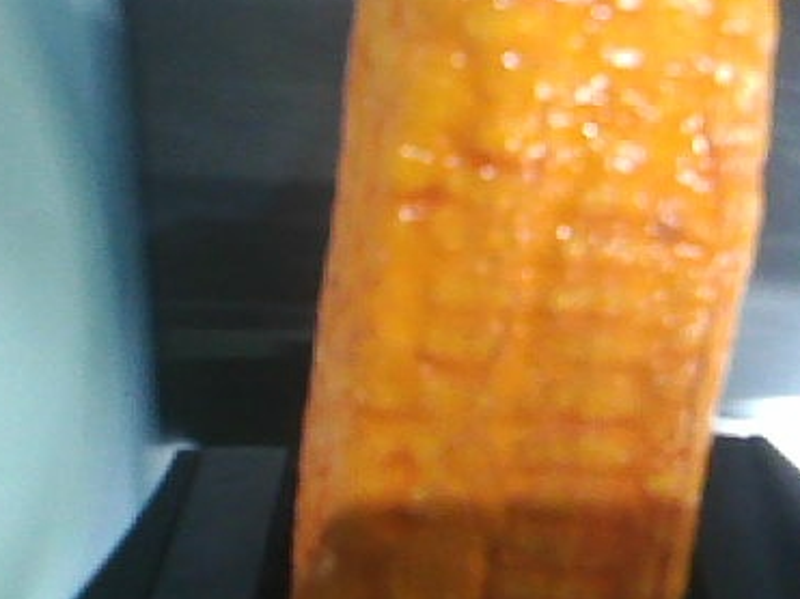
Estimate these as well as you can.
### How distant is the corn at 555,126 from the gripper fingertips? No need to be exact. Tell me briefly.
The distance from the fingertips to the corn at 555,126 is 6 cm.

